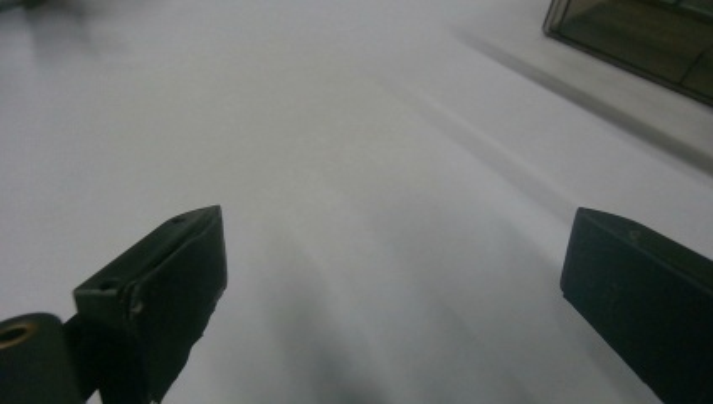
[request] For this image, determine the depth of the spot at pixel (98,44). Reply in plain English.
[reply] Relative to the camera, the spot at pixel (98,44) sits at a depth of 0.279 metres.
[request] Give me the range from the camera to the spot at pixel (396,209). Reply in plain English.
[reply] As far as I can tell, the spot at pixel (396,209) is 0.161 metres from the camera.
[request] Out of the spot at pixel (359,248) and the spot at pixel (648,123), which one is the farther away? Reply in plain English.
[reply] Seen from the camera, of the spot at pixel (359,248) and the spot at pixel (648,123) the further one is the spot at pixel (648,123).
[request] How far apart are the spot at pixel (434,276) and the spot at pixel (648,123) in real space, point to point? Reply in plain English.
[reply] A straight line from the spot at pixel (434,276) to the spot at pixel (648,123) would be 0.138 metres long.
